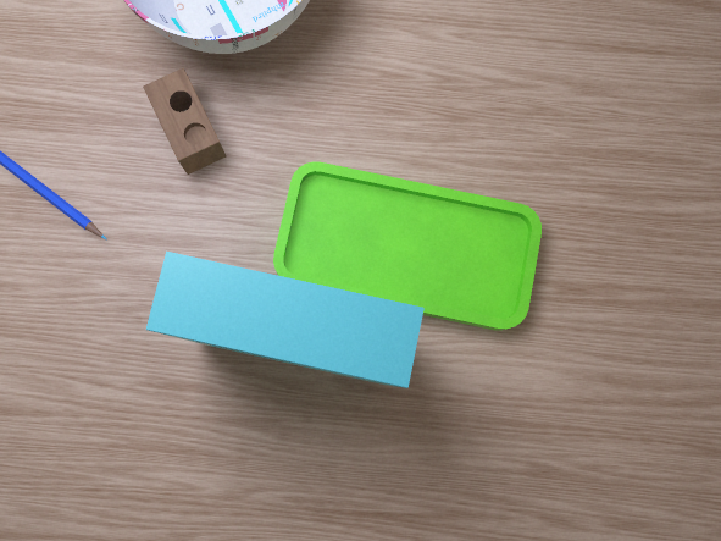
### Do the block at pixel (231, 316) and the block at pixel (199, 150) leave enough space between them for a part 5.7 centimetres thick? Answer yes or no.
yes

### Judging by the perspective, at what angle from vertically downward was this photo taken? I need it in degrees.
10 degrees

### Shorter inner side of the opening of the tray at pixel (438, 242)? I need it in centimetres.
9.1 centimetres

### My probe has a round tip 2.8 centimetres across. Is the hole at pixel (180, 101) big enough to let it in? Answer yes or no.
no

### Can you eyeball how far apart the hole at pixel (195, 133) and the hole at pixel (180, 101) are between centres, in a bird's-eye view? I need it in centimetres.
3.1 centimetres

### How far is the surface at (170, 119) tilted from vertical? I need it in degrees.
90 degrees

